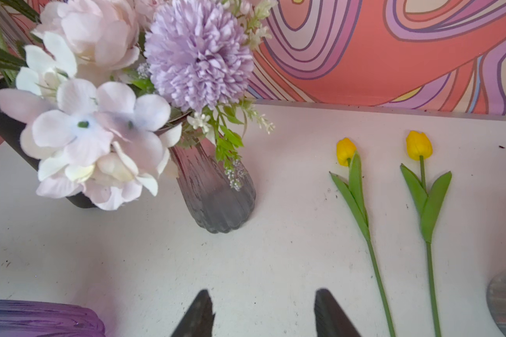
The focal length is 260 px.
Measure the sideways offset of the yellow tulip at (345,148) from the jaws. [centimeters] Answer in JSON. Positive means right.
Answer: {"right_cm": 13.6}
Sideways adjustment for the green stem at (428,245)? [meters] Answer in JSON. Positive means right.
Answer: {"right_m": 0.214}
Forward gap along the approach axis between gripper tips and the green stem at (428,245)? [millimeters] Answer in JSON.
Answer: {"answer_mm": 192}
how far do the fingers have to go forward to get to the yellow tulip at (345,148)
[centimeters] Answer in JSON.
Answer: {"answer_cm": 33.0}
